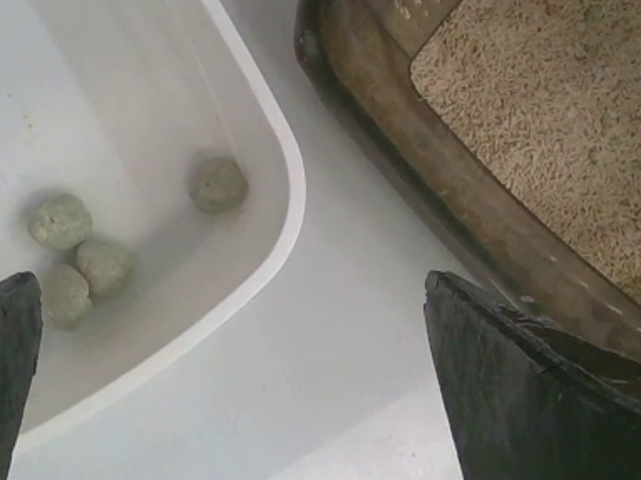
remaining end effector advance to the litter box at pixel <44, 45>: 23.4 centimeters
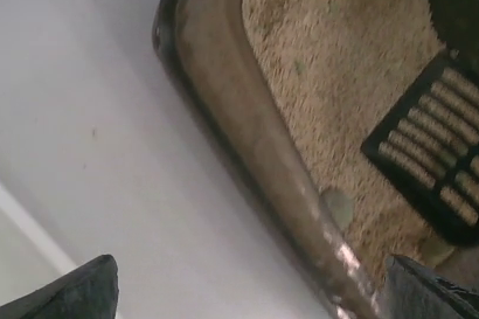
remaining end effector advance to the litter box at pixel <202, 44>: 15.9 centimeters
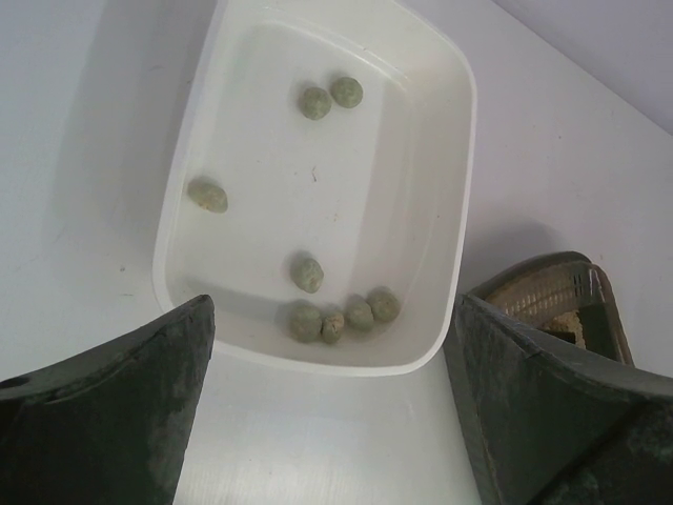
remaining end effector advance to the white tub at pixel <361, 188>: 26.4 centimeters
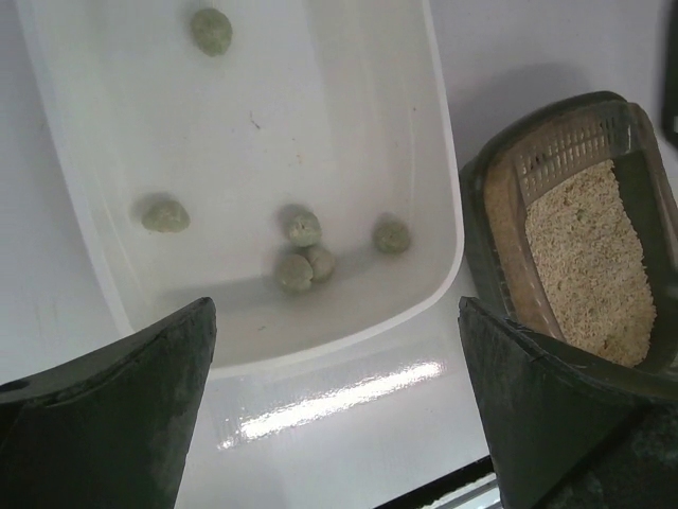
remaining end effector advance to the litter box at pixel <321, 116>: 26.0 centimeters
